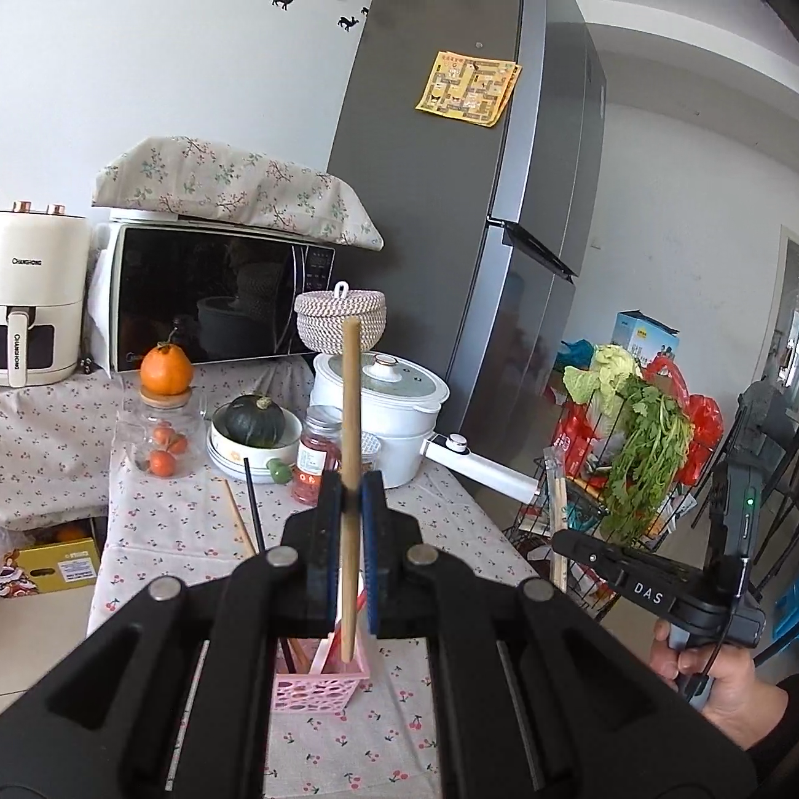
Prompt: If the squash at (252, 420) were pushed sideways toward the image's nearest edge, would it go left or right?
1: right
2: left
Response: 2: left

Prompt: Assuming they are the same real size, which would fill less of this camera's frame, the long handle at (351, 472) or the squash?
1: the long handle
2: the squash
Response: 2: the squash

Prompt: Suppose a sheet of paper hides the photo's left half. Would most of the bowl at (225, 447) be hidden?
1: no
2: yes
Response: 2: yes

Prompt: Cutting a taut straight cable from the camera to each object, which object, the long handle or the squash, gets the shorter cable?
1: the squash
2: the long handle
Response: 2: the long handle

